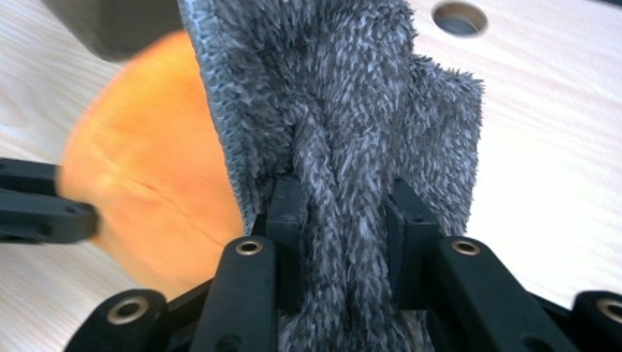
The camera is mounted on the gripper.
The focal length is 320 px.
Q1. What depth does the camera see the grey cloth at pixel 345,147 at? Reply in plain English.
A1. The camera sees the grey cloth at pixel 345,147 at a depth of 0.092 m.

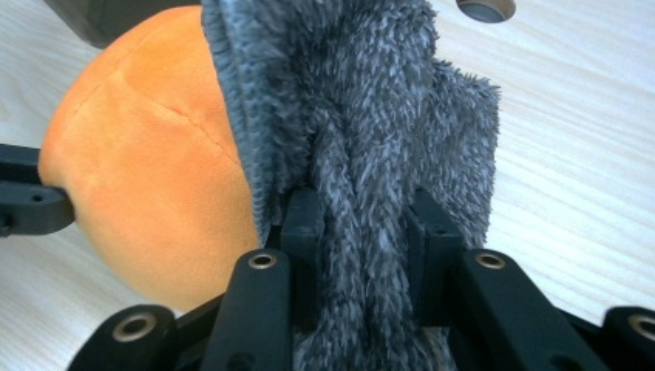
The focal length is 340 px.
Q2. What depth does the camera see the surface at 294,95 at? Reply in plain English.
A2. The camera sees the surface at 294,95 at a depth of 0.086 m.

